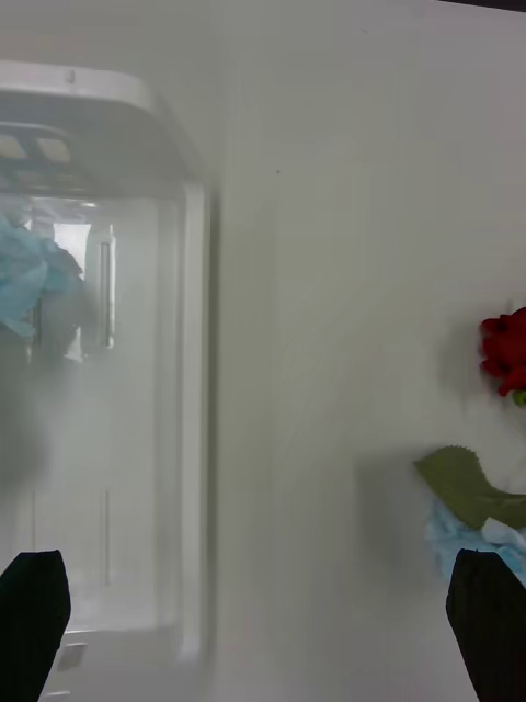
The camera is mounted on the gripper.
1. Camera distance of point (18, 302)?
295 millimetres
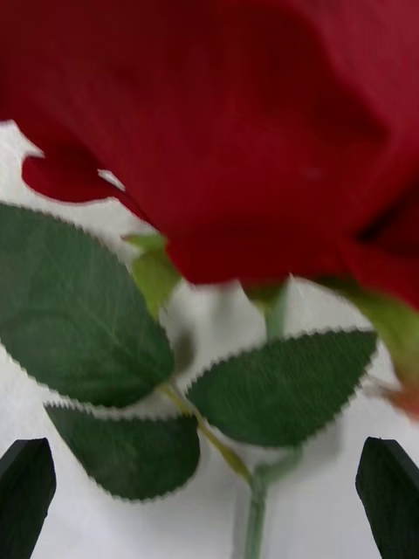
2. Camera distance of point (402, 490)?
79 millimetres
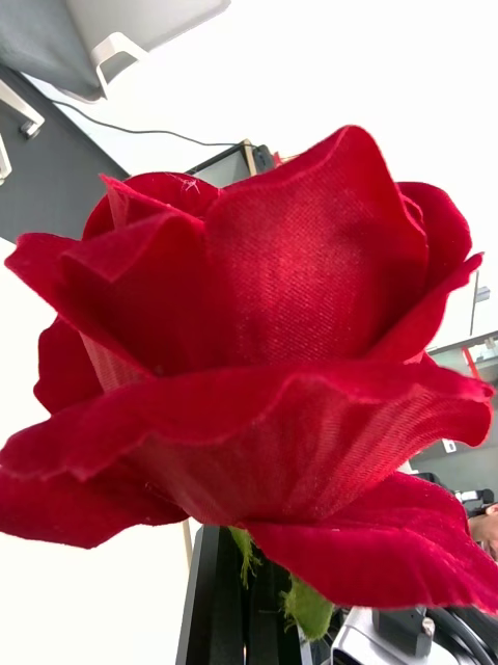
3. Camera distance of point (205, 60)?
1793 millimetres
